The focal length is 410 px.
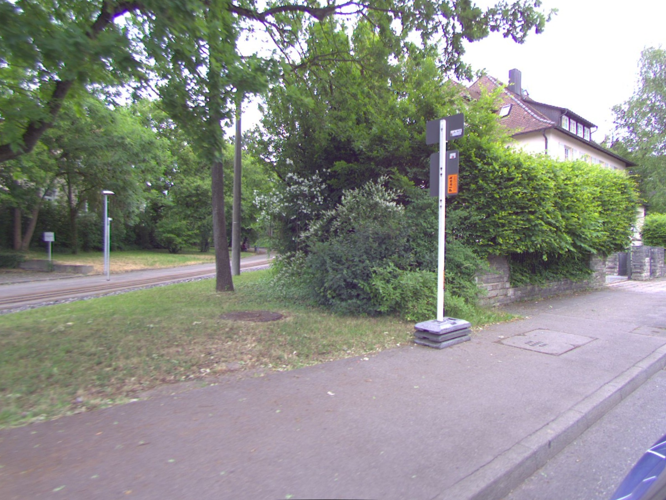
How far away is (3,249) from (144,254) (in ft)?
26.5

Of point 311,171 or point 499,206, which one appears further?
point 311,171

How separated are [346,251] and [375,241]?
0.70 meters

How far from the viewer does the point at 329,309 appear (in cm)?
780

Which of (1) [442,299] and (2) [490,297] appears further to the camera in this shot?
(2) [490,297]

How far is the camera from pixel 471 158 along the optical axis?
29.1 ft

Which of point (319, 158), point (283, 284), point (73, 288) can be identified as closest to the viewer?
point (283, 284)

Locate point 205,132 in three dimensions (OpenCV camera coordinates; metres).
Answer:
(-1.27, -1.13, 4.10)

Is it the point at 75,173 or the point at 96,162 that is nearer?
the point at 96,162

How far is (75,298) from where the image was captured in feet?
31.8

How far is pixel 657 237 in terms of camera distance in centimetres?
2051

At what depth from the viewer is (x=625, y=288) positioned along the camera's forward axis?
12.9m

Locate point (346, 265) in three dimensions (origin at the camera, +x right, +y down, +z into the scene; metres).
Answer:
(0.28, 0.29, 8.07)

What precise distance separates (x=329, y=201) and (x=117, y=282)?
833 cm

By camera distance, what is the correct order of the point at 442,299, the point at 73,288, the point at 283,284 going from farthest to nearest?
the point at 73,288 → the point at 283,284 → the point at 442,299

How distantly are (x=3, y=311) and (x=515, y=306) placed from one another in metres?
10.5

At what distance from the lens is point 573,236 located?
10.3 meters

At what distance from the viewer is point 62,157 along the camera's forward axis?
78.1 ft

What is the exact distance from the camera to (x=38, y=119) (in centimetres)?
568

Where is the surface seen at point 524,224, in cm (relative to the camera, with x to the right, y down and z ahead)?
(409, -52, 884)

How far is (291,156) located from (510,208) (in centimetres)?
612

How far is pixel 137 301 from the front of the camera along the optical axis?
8592 mm

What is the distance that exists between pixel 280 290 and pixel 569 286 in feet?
27.4
